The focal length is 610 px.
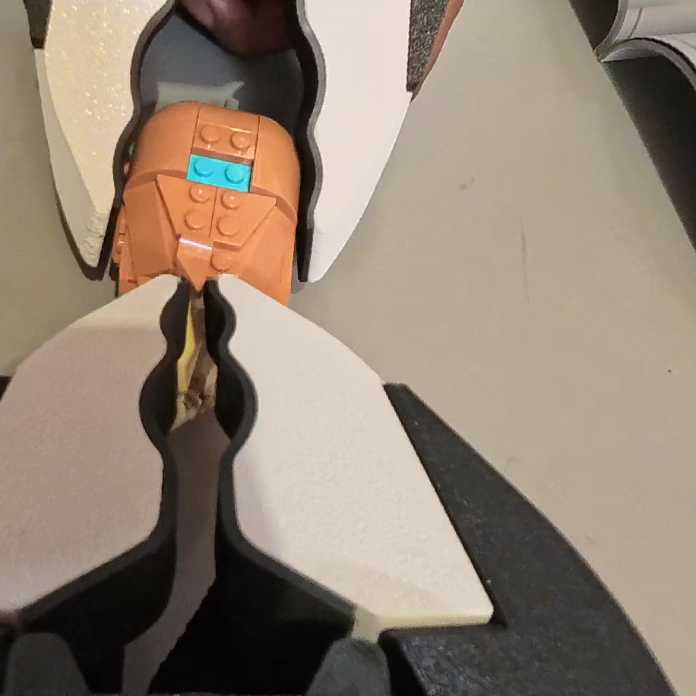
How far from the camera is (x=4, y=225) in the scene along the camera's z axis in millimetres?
168

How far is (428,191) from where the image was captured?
0.732 ft

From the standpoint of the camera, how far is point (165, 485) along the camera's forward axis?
2.98 inches

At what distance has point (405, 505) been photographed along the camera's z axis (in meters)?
0.081

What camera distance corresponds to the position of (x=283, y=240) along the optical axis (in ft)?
0.521

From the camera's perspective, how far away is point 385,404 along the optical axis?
0.097 metres

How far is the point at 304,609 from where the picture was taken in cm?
6.9
